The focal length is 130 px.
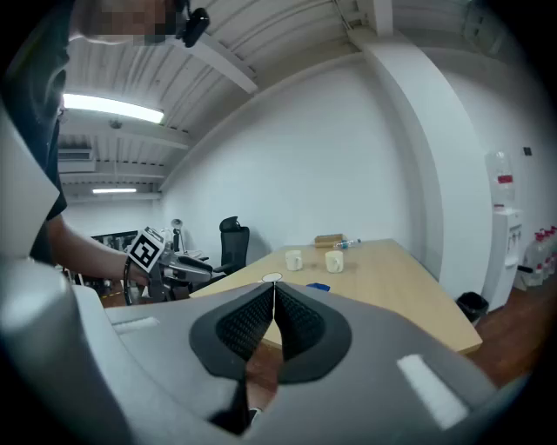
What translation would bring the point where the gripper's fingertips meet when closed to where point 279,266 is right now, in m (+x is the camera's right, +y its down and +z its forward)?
(0.024, 0.250, 0.708)

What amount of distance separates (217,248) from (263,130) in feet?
6.012

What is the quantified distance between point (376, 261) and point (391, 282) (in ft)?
0.761

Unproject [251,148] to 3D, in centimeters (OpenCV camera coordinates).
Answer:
(-30.4, -86.5, 146.5)

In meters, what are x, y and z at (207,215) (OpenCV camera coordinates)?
(-1.169, -0.071, 2.059)

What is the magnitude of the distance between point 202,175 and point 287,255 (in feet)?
7.073

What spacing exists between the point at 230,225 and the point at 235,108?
1653mm

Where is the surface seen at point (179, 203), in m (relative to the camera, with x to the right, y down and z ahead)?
(-2.327, -0.371, 2.713)

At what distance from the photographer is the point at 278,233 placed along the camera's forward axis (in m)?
1.412

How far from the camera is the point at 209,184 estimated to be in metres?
1.958

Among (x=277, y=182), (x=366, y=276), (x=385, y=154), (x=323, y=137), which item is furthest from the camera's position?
(x=277, y=182)

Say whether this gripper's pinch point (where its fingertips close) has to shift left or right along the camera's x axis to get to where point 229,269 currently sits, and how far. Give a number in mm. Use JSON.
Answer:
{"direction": "left", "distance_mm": 432}

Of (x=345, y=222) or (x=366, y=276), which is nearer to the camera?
(x=366, y=276)

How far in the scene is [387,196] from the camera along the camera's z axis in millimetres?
850

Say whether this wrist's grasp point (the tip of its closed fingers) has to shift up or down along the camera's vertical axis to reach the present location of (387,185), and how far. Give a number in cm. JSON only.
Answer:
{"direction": "up", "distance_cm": 32.0}

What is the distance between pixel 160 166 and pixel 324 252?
14.593 ft

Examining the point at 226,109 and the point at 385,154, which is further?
the point at 226,109

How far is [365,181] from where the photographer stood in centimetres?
92.8

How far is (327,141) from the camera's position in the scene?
1.037m

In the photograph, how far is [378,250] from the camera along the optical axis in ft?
2.358

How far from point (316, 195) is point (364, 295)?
0.929 metres

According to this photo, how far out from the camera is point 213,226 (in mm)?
1995

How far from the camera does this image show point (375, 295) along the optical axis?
35.3 cm

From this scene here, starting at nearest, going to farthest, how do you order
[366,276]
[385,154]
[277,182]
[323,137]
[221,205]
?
[366,276]
[385,154]
[323,137]
[277,182]
[221,205]

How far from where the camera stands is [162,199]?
11.742 feet

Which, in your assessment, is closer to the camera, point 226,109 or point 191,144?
point 226,109

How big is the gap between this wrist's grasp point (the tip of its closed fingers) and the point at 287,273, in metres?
0.639
